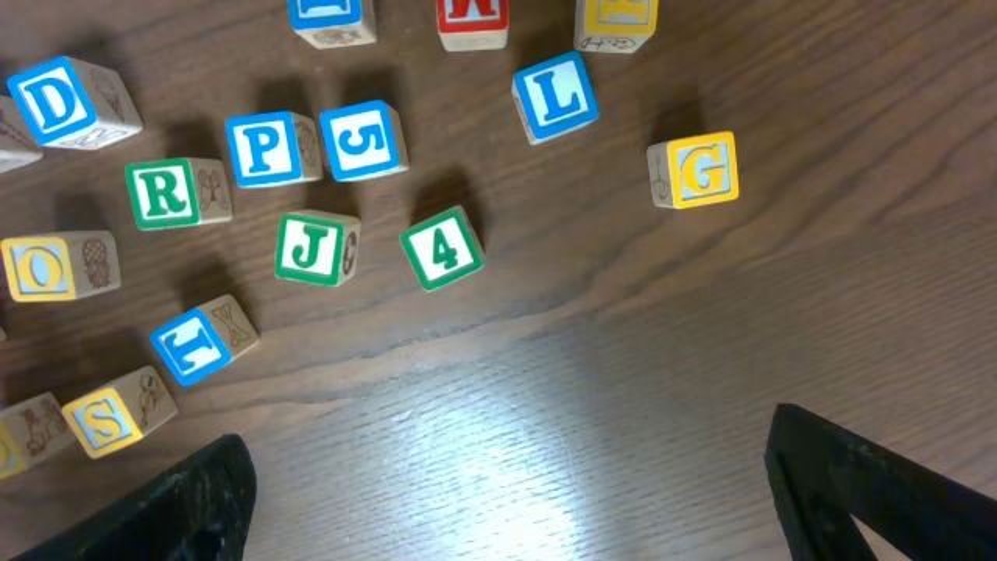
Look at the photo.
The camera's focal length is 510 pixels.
Which direction, right or left, do you sweep the wooden block at column 59, row 265 to get it farther from the gripper, as the camera sees it? Answer: Left
If the wooden block at column 59, row 265 were knocked straight sideways toward the closer of the photo's left and right edges, which edge would it head for, left or right? Answer: Left
Moving the green-faced cube at column 178, row 187 away from the photo's centre by pushing: which side is the pusher on, right or left? Answer: Right
